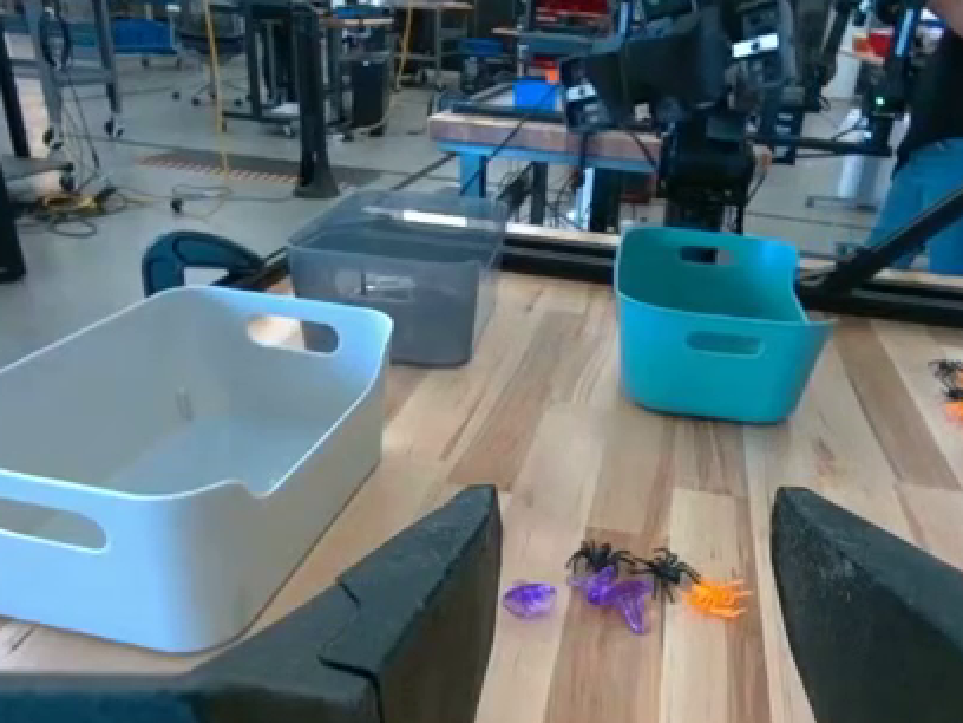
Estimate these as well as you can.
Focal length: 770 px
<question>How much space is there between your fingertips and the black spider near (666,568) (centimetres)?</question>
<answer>27.3</answer>
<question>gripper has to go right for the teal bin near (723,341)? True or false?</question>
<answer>true</answer>
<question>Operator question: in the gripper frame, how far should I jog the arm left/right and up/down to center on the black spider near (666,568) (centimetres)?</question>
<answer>right: 3.4 and down: 15.1</answer>
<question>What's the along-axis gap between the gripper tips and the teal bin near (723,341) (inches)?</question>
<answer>14.6</answer>
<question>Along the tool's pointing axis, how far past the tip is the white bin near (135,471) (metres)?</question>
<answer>0.271</answer>
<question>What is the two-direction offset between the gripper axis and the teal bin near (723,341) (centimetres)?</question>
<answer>right: 8.3 and down: 7.8</answer>
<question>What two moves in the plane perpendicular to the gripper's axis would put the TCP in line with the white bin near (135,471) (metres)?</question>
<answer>left: 0.246 and down: 0.122</answer>
